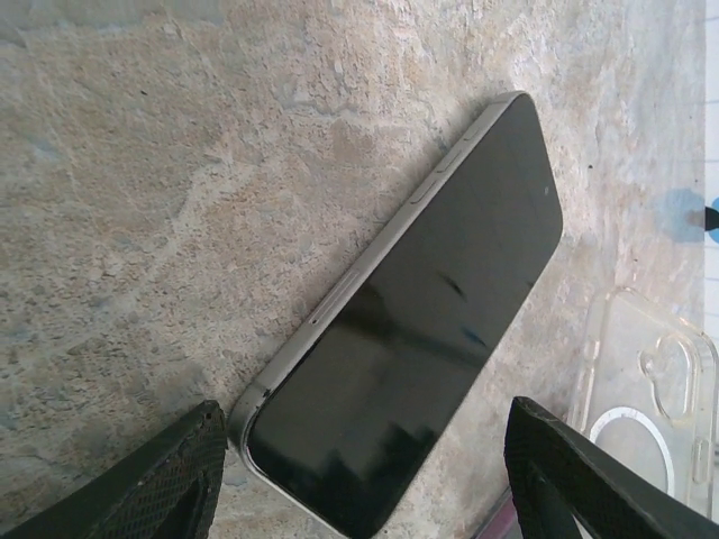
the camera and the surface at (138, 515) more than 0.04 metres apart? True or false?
True.
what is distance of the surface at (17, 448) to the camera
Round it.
0.07 metres.
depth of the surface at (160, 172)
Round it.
Close to 0.08 metres.
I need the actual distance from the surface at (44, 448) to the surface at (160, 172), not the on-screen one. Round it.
Just about 0.05 metres.
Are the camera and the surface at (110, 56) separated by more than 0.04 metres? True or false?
True.
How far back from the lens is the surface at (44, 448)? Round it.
Maybe 0.08 metres.
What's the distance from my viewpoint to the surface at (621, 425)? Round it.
Maybe 0.36 metres.
